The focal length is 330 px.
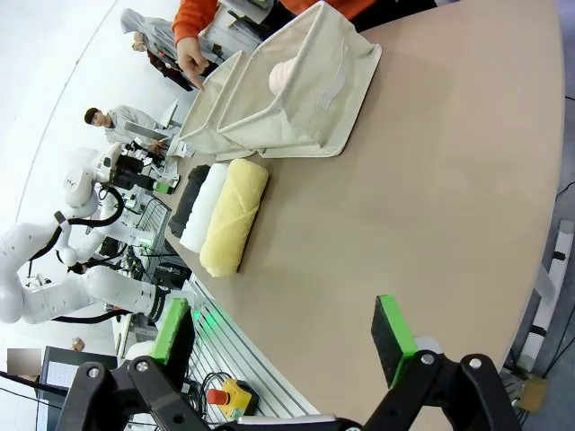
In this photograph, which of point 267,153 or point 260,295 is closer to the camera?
point 260,295

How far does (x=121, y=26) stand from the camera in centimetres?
210.8

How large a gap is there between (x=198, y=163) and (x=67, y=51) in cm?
389.3

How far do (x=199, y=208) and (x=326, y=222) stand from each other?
360 millimetres

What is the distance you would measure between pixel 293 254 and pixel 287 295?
0.208 feet

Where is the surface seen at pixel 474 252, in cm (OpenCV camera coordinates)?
(17.2, 2.9, 26.8)

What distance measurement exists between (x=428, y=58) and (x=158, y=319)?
3.437 feet

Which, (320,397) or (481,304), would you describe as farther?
(320,397)

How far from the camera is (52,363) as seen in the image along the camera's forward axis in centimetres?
104.6

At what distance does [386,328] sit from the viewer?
0.396 feet

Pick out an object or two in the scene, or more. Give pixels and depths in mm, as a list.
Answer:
- baskets (287, 91): 407 mm

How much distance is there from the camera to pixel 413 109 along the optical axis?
1.269ft

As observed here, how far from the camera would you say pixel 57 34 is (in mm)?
3041

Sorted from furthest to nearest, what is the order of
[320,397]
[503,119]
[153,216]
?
[153,216]
[320,397]
[503,119]

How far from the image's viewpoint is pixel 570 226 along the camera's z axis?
29.05 inches

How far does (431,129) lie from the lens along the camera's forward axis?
1.159 feet

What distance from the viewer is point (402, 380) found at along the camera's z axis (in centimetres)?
8.8

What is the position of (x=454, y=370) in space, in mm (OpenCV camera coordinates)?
(58, 52, 95)
